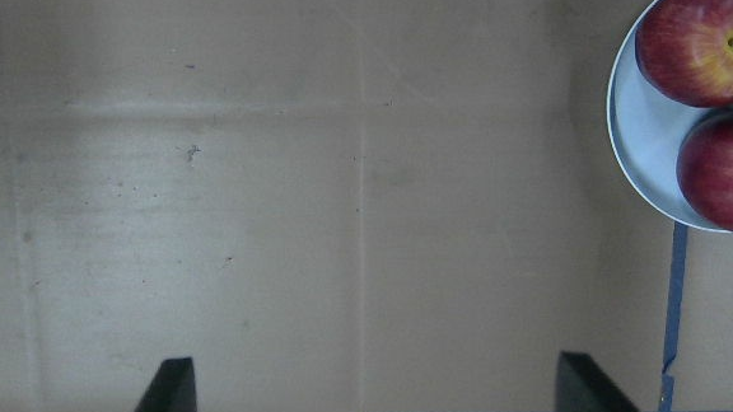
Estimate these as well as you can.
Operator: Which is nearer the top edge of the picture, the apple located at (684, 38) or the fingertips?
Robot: the apple located at (684, 38)
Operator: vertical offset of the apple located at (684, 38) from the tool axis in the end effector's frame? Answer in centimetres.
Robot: 10.8 centimetres up
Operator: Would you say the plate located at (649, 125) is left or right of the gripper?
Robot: right
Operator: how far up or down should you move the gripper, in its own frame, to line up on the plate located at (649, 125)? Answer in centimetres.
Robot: 5.5 centimetres up
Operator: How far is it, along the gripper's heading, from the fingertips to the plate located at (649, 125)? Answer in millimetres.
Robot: 256 millimetres
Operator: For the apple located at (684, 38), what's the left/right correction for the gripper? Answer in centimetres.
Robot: 19.2 centimetres right
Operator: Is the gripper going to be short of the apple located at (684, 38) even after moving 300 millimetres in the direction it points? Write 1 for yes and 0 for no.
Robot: 0
